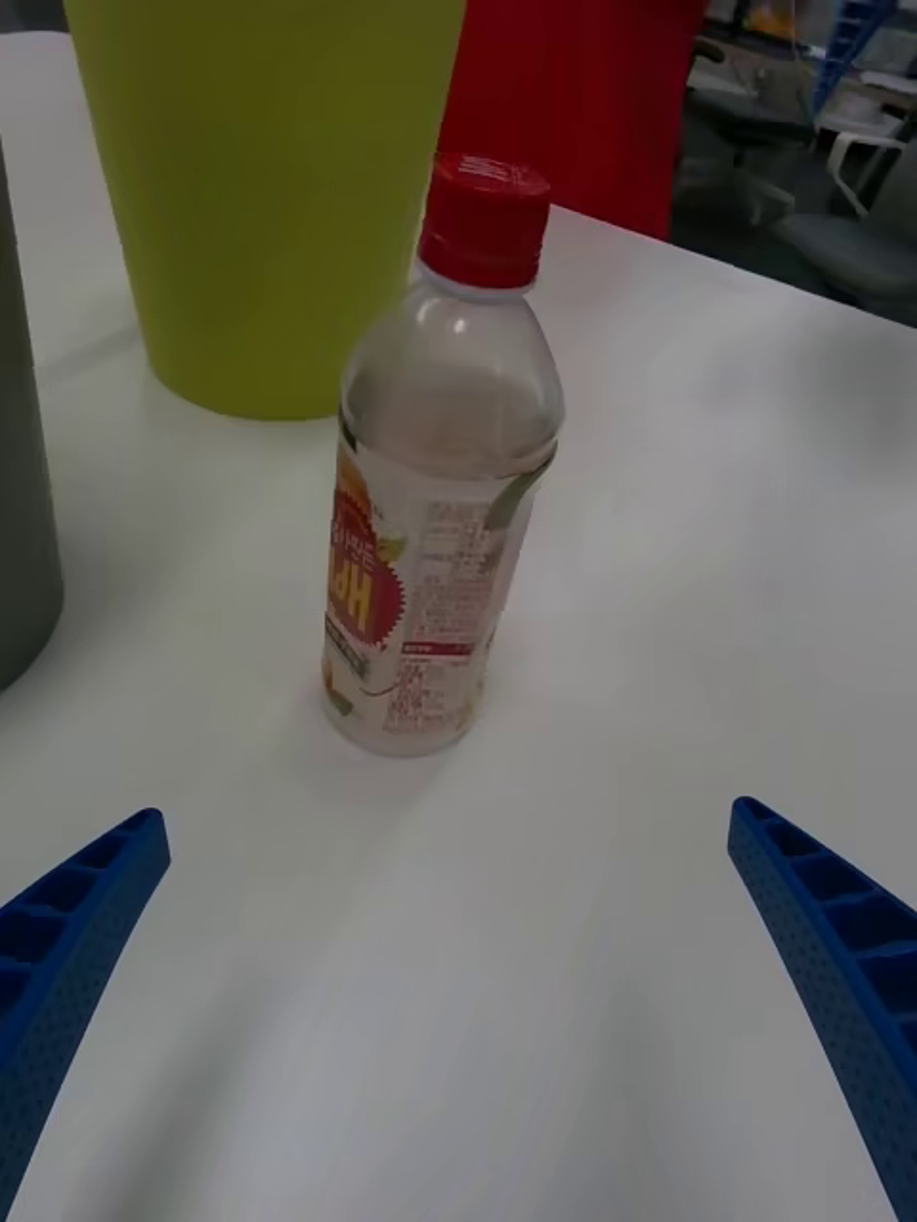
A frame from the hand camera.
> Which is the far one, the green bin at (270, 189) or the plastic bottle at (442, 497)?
green bin
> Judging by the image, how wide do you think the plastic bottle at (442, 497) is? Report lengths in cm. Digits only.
6.1
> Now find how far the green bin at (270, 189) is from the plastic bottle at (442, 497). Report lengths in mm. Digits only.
233
